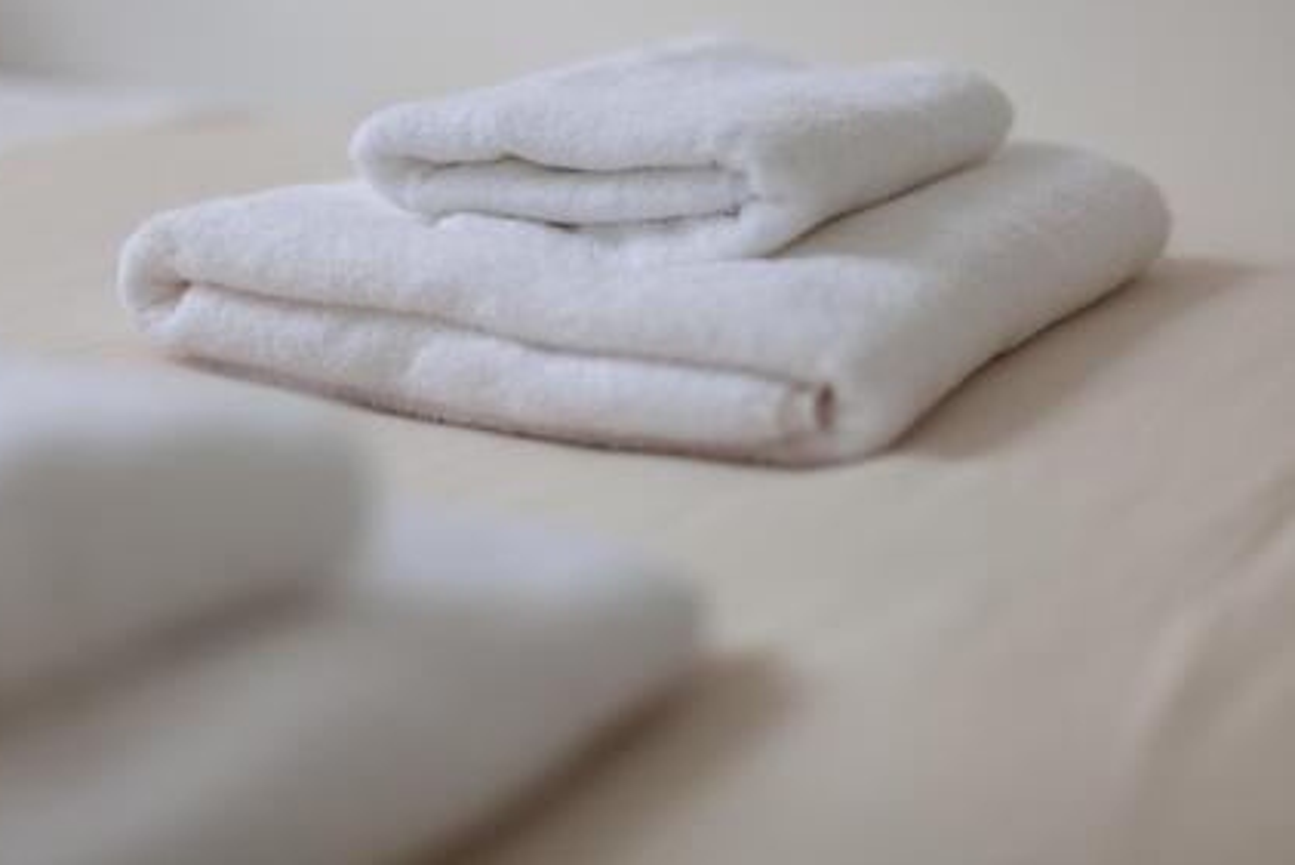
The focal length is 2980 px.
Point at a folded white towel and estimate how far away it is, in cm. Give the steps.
Position in the image: (647, 321)
Edges: (139, 321), (1155, 257)
Apparent size = √((1155 − 139)² + (321 − 257)²) = 1018 px
True size ≈ 41.0 cm
Depth = focal length × true size / apparent size = 2980 × 41.0 / 1018 = 120.0 cm
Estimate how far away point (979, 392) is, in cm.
119.9
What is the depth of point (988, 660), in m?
0.960
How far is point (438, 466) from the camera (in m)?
1.148
